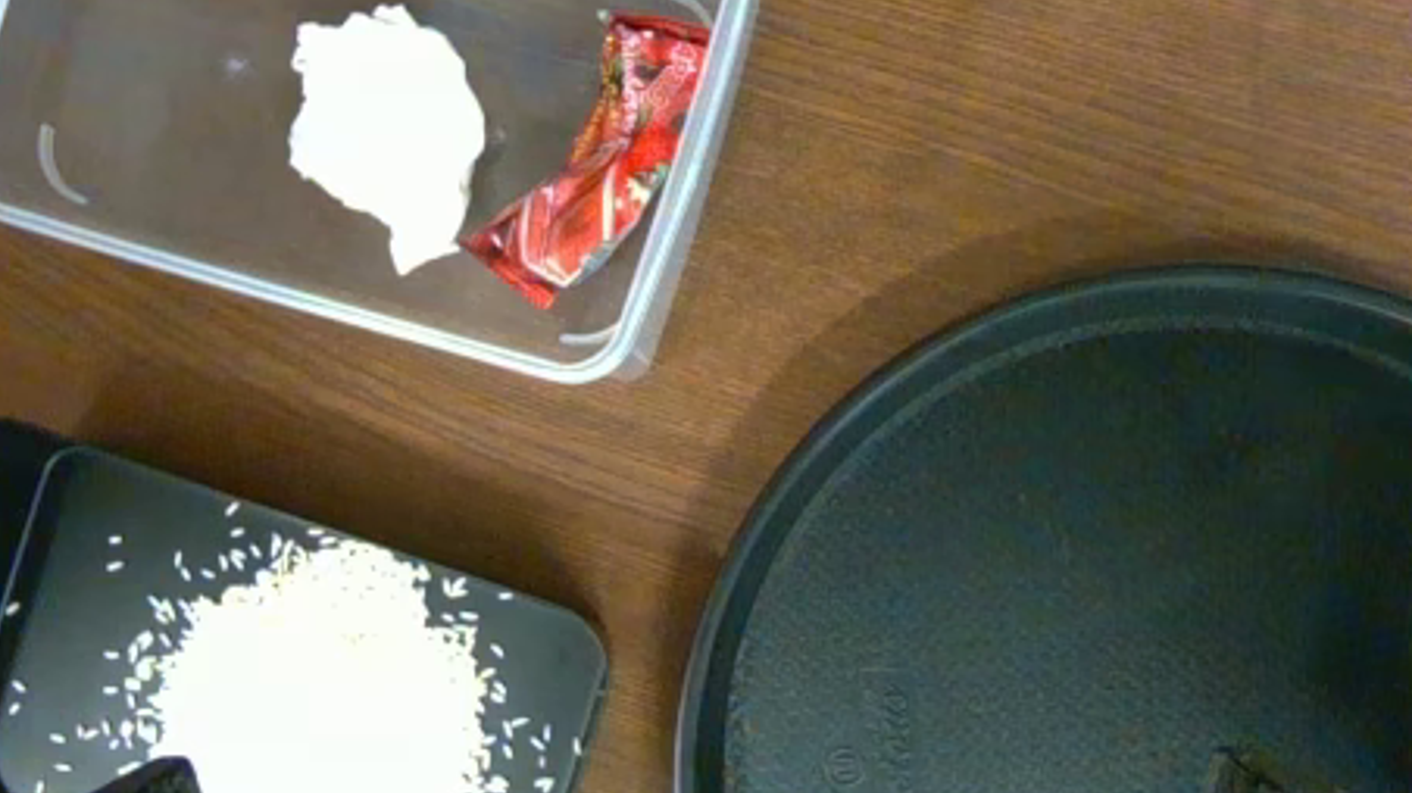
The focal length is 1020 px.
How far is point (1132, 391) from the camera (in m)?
0.374
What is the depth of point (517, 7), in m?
0.413
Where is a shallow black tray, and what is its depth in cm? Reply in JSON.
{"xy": [1094, 551], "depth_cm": 37.2}
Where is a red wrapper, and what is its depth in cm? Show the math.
Pixel: (554, 238)
Opposite edges: (512, 286), (689, 24)
Apparent size = sqrt((689 - 512)^2 + (286 - 24)^2) = 316 px
Physical size ≈ 11.7 cm
Depth = focal length * physical size / apparent size = 1020 * 11.7 / 316 = 37.8 cm
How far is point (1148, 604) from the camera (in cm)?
36.9
